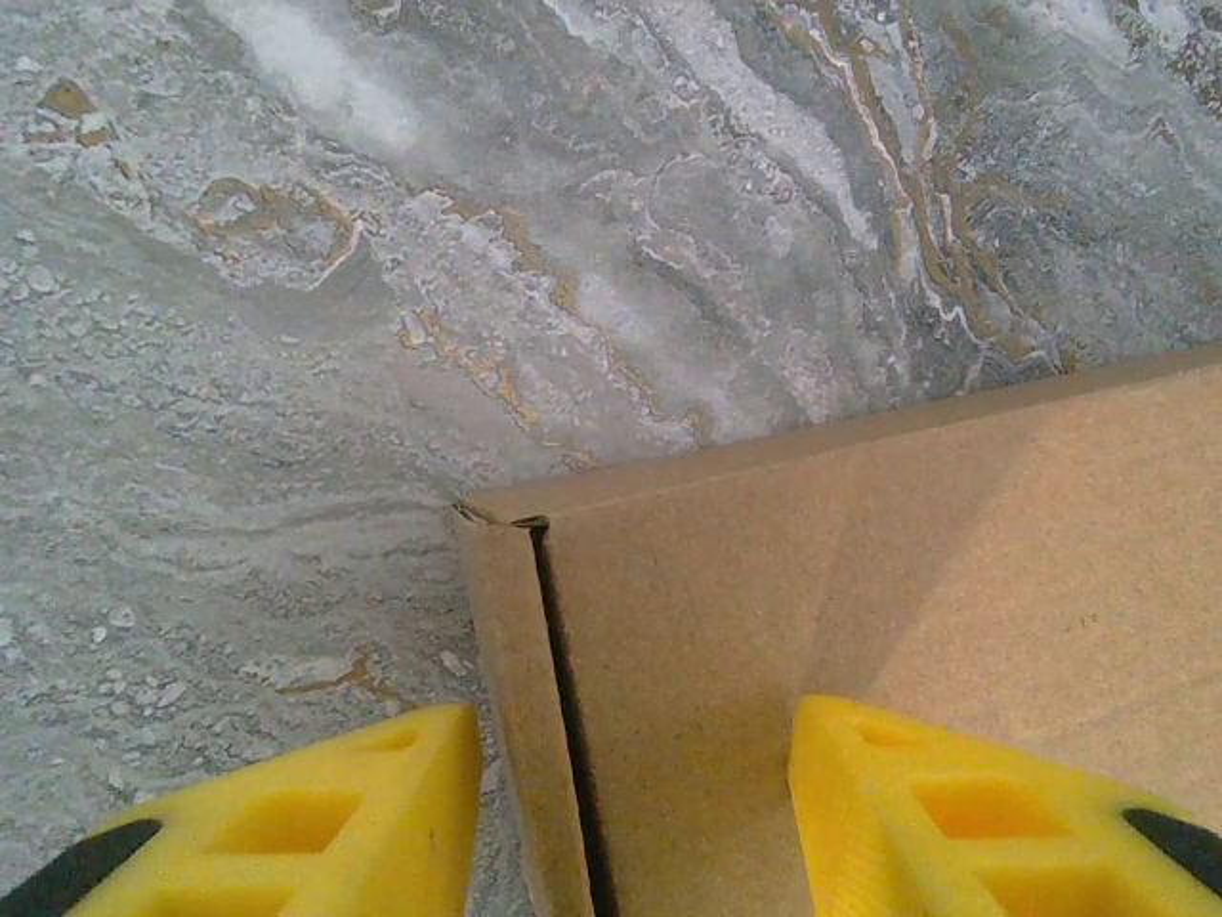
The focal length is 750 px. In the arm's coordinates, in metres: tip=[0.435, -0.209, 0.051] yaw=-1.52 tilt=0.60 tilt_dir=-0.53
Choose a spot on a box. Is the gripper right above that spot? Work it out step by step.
Box: at (990, 564)
Going straight down, the gripper lands at: (630, 741)
Gap right in the picture ≈ 0.050 m
Gap up in the picture ≈ 0.020 m
Picture right, in the arm's axes = (cos(yaw), sin(yaw)) = (cos(-1.52), sin(-1.52)) = (0.051, -0.999)
Picture up, in the arm's axes = (-sin(yaw), cos(yaw)) = (0.999, 0.051)
Move = gap right * picture right + gap up * picture up = 0.050 * (0.051, -0.999) + 0.020 * (0.999, 0.051) = (0.023, -0.049) m
Target = tip + move = (0.435, -0.209) + (0.023, -0.049) = (0.458, -0.258) m
Distance to move = sqrt(0.023^2 + (-0.049)^2) = 0.054 m
Lined up (within 0.02 m)? 0.054 >= 0.02, so no
